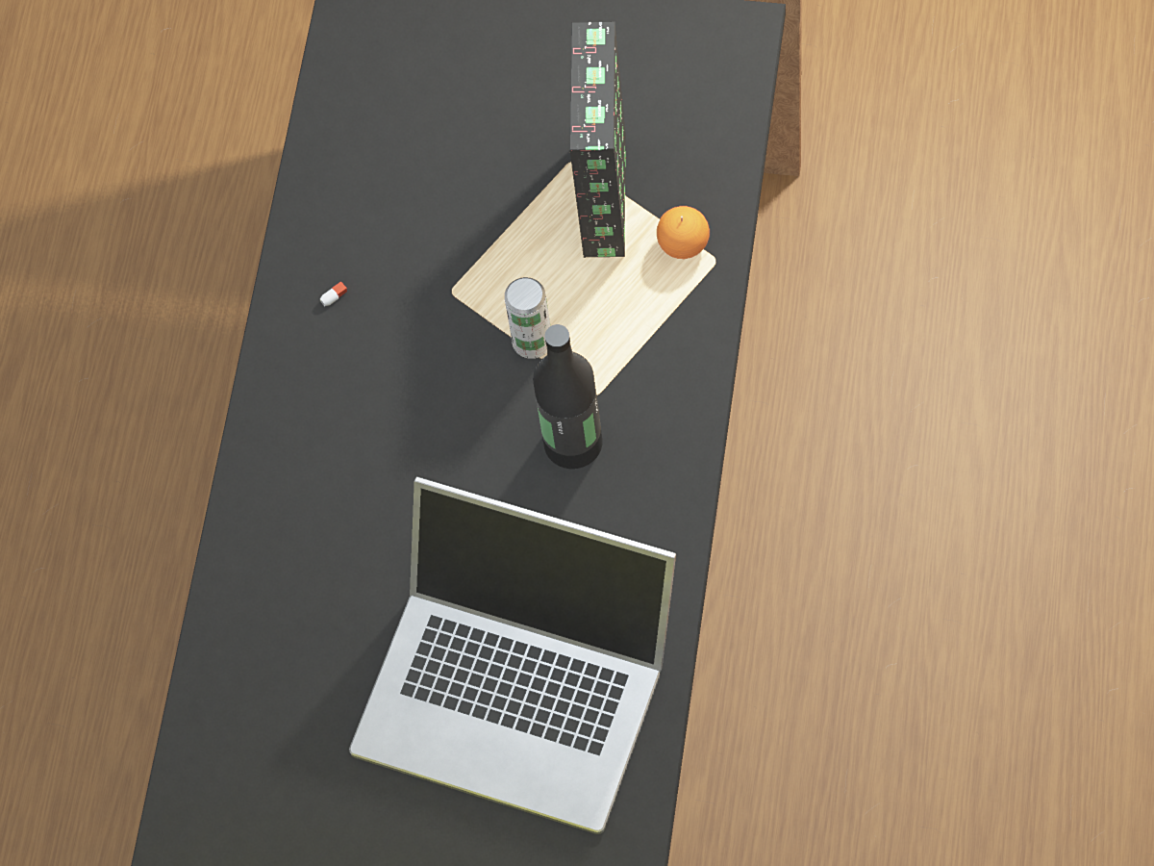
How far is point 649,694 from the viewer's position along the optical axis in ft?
12.80

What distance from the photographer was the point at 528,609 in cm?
391.9

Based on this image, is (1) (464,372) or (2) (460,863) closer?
(2) (460,863)

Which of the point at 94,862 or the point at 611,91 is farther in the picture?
the point at 94,862

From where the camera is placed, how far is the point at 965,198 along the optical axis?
16.033 feet

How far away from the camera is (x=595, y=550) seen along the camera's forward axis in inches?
149.92

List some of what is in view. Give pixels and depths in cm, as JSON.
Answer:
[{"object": "bottle", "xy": [566, 403], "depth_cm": 388.2}, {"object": "plug", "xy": [333, 294], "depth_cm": 416.5}]

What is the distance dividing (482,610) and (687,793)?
2.239ft

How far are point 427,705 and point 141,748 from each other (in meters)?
0.81

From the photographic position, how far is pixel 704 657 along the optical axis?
15.053 feet

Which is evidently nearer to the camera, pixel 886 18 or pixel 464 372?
pixel 464 372

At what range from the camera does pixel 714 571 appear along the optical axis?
15.242 ft

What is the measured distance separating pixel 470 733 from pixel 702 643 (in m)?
0.78

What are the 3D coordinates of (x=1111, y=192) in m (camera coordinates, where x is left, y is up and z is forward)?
(-0.825, 0.370, 4.875)

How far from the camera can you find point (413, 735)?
389.6 centimetres

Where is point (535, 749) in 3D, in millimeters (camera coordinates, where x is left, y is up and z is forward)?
(51, -388, 3879)

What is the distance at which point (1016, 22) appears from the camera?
5.02 m

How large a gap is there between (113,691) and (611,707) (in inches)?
40.37
